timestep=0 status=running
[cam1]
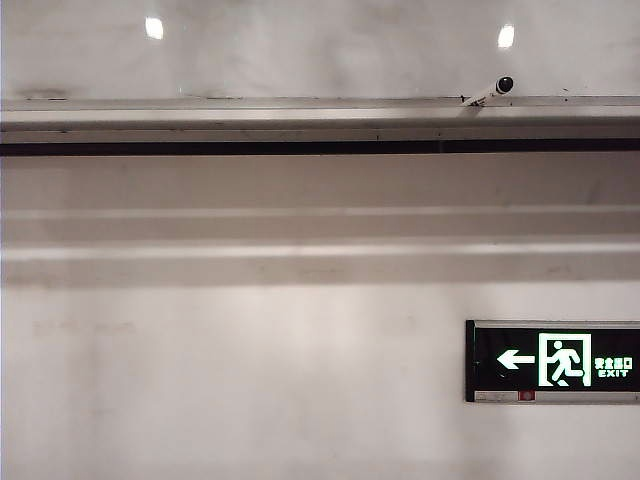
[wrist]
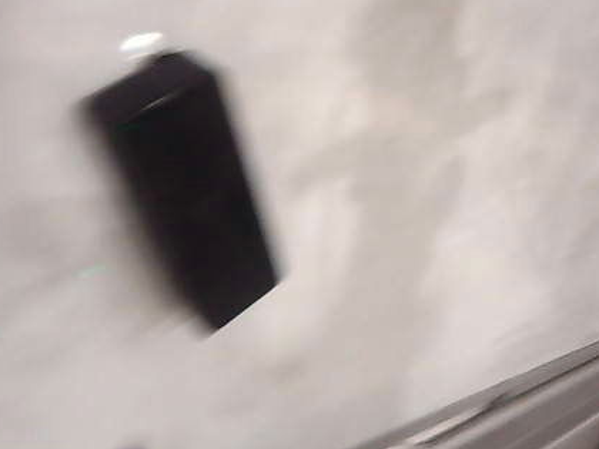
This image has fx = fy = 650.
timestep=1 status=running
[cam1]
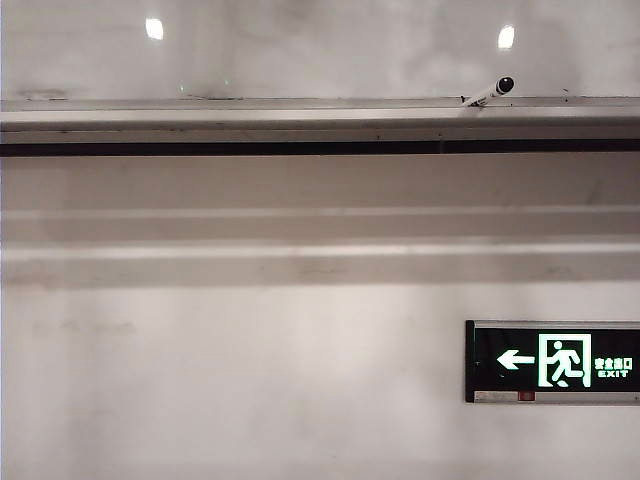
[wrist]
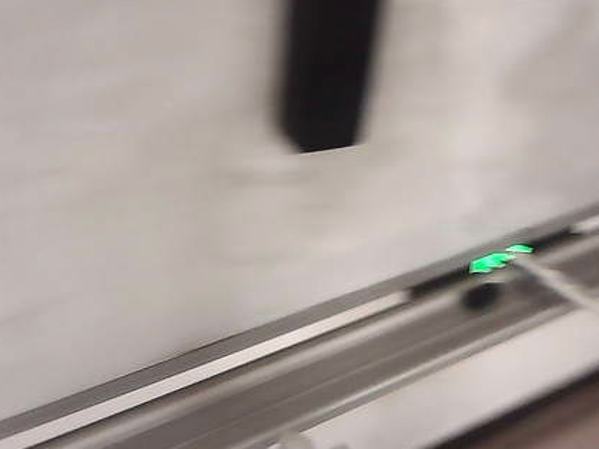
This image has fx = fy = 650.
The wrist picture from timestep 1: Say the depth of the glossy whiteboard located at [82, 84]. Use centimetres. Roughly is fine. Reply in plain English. Looking through the camera, the glossy whiteboard located at [82, 84] is about 34cm away.
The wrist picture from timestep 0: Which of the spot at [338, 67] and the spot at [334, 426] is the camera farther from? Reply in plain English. As for the spot at [338, 67] and the spot at [334, 426], the farther away is the spot at [334, 426].
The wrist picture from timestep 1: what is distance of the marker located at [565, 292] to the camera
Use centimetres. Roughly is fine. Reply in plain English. The camera sees the marker located at [565, 292] at a depth of 55cm.
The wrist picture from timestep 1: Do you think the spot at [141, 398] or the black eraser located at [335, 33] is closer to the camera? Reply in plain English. Checking the spot at [141, 398] against the black eraser located at [335, 33], the one with less depth is the black eraser located at [335, 33].
